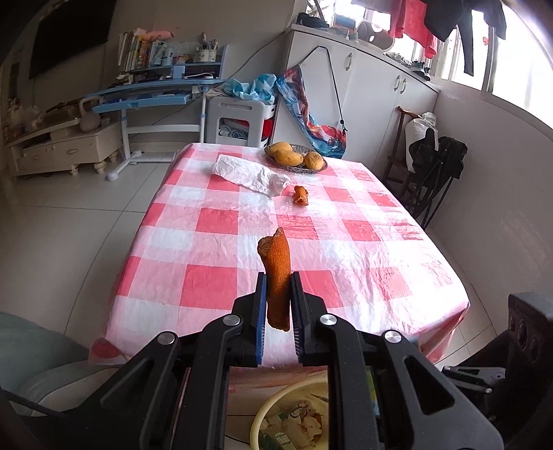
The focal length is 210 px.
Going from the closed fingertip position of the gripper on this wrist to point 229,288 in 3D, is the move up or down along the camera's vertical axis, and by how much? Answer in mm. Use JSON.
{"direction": "down", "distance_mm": 29}

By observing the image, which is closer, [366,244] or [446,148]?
[366,244]

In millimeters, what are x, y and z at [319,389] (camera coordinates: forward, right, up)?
(310, 84, -312)

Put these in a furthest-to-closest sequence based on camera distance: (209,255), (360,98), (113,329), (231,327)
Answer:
1. (360,98)
2. (209,255)
3. (113,329)
4. (231,327)

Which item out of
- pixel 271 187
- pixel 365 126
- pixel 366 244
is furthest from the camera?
pixel 365 126

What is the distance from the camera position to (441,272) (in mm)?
269

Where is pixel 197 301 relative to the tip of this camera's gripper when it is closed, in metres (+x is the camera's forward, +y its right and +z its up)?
(0.055, -0.073, -0.038)

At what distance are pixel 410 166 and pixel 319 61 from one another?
34.44 inches

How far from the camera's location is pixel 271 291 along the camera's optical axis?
112 millimetres

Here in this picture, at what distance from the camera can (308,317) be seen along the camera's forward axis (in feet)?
0.256

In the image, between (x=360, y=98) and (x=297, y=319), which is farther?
(x=360, y=98)

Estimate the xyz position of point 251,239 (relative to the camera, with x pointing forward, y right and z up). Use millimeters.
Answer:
(270, -30, -18)

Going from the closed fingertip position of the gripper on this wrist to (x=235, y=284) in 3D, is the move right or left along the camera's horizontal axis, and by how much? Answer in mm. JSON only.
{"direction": "left", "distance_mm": 41}

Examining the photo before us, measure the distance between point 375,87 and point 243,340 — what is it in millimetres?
1526

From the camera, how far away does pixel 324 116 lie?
1.184 meters

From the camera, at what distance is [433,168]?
3.055 feet

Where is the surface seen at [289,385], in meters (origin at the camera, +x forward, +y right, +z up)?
(0.265, 0.023, -0.252)

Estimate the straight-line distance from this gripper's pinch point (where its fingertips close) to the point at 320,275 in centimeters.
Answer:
12.7

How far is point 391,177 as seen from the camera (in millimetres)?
1454

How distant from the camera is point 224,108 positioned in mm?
1081

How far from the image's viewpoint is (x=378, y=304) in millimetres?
217

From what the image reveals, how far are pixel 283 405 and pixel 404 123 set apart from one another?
169.2 cm

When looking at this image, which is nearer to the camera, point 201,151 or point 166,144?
point 201,151

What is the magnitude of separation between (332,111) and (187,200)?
3.927 feet

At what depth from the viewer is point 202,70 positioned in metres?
1.024

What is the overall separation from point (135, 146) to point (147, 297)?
1.644 metres

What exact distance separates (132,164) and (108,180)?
0.787 feet
